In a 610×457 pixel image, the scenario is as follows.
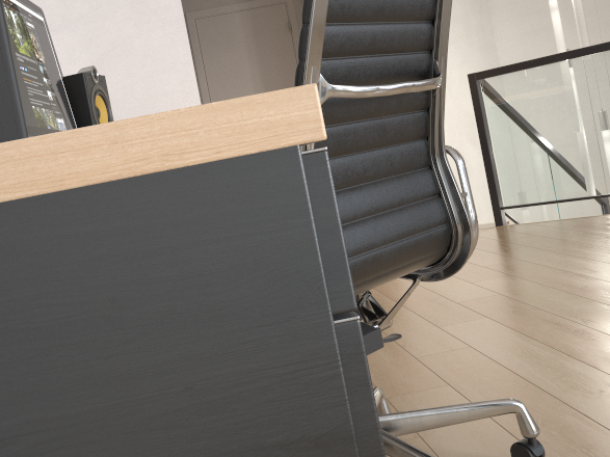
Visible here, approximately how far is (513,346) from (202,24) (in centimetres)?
587

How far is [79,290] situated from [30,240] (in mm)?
50

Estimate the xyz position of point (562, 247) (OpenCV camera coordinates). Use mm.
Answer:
(1269, 92, 4674)

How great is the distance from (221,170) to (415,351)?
2466mm

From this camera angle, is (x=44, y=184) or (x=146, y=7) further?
(x=146, y=7)

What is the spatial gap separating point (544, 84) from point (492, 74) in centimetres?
34

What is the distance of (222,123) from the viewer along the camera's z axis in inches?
25.8

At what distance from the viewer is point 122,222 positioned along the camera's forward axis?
0.65 meters

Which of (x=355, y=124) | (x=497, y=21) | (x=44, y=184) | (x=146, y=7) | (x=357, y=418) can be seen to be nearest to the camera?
(x=44, y=184)

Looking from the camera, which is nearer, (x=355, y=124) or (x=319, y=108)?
(x=319, y=108)

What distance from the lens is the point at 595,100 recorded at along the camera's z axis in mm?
5571

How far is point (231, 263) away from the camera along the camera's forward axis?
26.1 inches

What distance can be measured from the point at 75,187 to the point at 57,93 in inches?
80.6

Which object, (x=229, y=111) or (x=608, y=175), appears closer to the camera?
(x=229, y=111)

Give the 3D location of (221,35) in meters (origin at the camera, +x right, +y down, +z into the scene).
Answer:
(-0.74, -1.72, 8.14)

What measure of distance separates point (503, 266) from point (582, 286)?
82 centimetres

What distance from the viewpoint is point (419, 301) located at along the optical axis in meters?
3.92

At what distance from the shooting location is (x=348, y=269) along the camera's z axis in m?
0.68

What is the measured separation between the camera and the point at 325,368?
68cm

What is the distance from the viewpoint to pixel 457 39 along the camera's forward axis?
311 inches

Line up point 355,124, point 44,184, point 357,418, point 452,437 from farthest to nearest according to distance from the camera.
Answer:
point 452,437
point 355,124
point 357,418
point 44,184

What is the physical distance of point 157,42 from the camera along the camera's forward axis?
3592 mm

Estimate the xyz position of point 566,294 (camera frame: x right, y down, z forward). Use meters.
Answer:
(0.97, 0.24, 3.52)
